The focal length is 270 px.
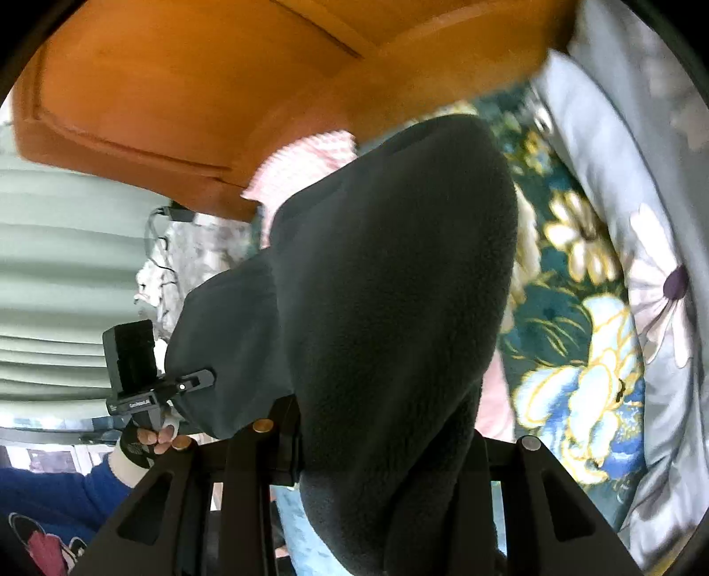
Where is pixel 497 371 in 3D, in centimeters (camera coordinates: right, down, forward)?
(13.6, 6.5, 22.6)

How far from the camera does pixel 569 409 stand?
0.578 ft

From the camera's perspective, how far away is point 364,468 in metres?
0.065

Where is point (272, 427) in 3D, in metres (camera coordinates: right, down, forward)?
(-0.027, 0.041, 0.081)

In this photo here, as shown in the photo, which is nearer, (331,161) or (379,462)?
(379,462)

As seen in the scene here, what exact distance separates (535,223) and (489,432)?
0.206 metres

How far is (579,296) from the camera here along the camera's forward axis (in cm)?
18.0

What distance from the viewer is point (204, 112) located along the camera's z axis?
0.804 ft

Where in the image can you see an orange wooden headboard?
(177, 89)

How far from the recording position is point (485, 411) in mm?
226

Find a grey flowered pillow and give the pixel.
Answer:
[643, 222]

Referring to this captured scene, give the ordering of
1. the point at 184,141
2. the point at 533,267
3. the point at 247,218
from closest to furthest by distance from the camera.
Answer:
the point at 533,267 → the point at 184,141 → the point at 247,218

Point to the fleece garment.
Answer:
(390,288)

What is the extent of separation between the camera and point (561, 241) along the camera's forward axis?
0.630ft

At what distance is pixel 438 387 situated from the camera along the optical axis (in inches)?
2.56

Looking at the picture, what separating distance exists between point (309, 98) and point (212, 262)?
36.2cm

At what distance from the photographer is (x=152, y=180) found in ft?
1.109

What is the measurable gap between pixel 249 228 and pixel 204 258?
11.5 centimetres

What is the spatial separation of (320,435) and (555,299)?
231 millimetres

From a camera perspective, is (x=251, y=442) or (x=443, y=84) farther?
(x=443, y=84)
